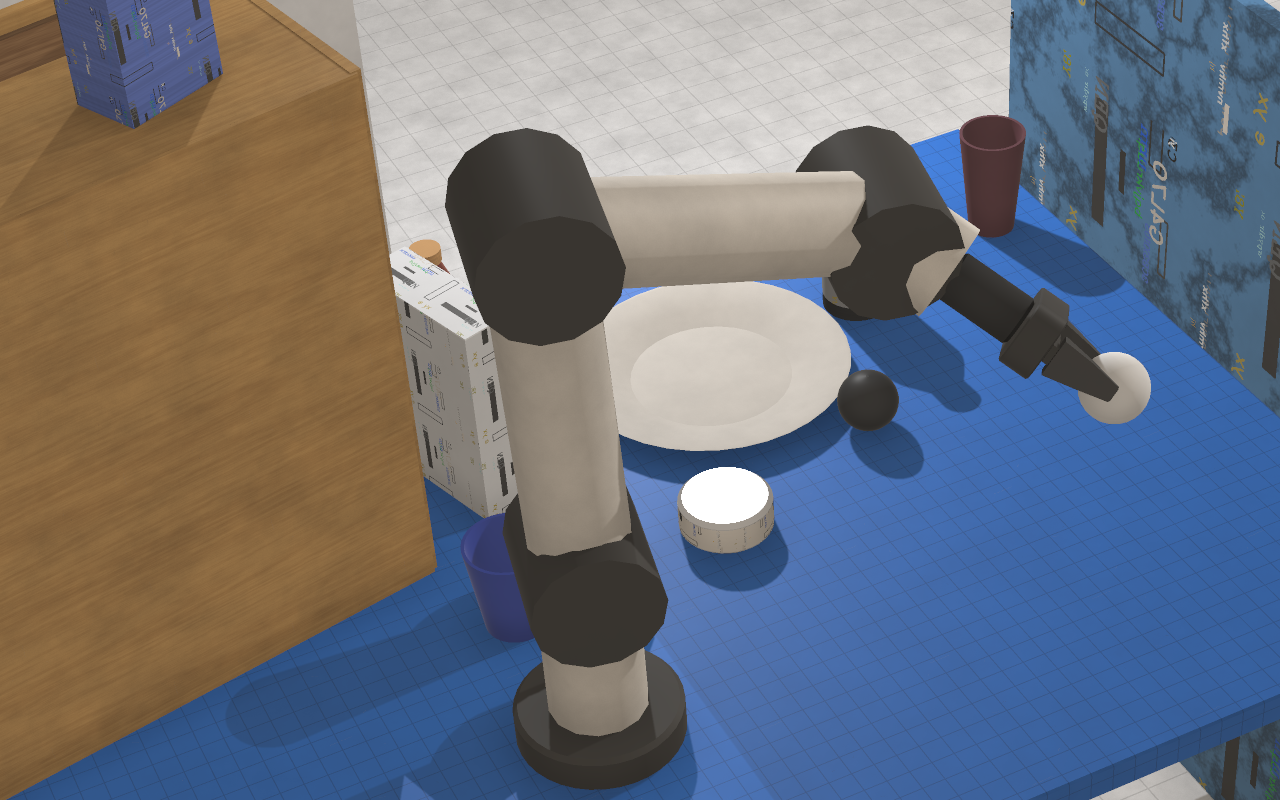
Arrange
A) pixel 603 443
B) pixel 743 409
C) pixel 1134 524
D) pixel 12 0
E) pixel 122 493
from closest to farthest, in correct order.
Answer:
pixel 603 443, pixel 122 493, pixel 1134 524, pixel 743 409, pixel 12 0

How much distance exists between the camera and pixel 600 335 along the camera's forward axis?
1.94 meters

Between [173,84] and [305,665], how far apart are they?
537 millimetres

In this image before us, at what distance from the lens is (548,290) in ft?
6.08

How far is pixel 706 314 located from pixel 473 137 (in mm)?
1600

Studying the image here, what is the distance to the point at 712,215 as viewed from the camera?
6.402ft

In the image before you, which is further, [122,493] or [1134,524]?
[1134,524]

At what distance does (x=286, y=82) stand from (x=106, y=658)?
1.636ft

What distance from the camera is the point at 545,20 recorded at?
174.29 inches

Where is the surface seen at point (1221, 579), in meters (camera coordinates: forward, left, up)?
(2.295, -0.497, -0.153)

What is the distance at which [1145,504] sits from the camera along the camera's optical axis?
2.38 m

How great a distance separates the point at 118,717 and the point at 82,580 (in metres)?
0.15

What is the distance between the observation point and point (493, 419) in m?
2.36

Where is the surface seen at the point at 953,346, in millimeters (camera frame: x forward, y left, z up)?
(2575, -301, 51)

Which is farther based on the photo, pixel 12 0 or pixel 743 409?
pixel 12 0

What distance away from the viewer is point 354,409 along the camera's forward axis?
2219 millimetres

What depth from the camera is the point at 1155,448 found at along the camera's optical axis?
2.44 metres
